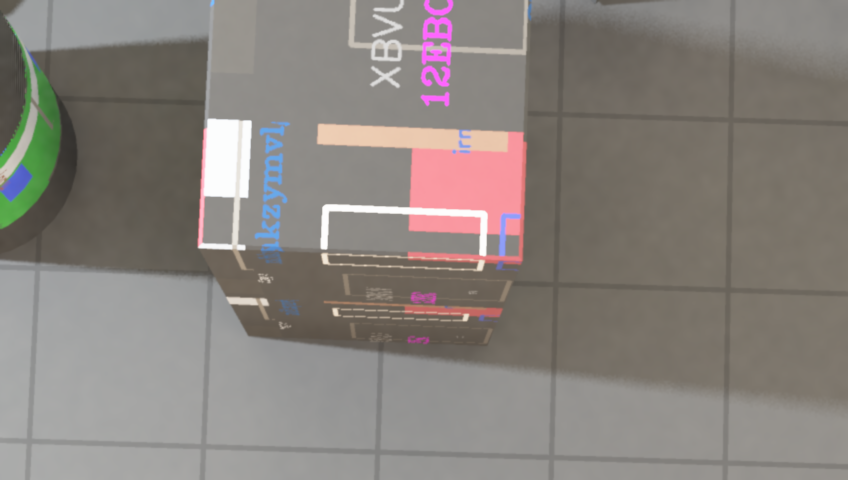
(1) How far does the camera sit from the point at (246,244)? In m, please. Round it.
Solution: About 0.59 meters
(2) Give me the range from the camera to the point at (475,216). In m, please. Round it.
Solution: About 0.59 meters
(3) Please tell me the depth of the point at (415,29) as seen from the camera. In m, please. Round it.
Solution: About 0.59 meters
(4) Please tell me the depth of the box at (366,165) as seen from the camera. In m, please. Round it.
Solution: About 0.59 meters
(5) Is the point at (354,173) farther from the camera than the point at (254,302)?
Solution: No
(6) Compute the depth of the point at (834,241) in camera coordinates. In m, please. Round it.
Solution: About 0.80 meters
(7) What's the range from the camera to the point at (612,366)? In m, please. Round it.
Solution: About 0.80 meters
